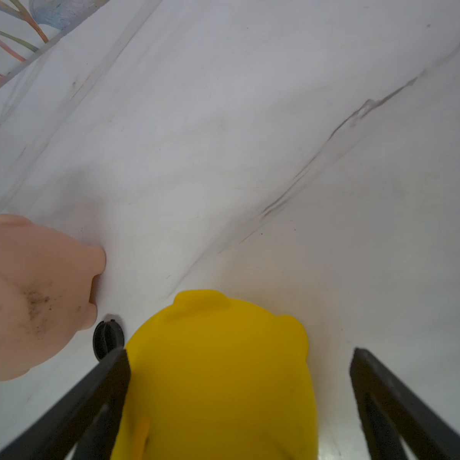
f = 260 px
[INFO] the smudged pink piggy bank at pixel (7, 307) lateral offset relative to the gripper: Left by 16.3 centimeters
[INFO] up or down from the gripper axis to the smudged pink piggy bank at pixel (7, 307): Down
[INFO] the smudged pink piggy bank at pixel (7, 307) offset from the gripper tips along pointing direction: 7.2 centimeters
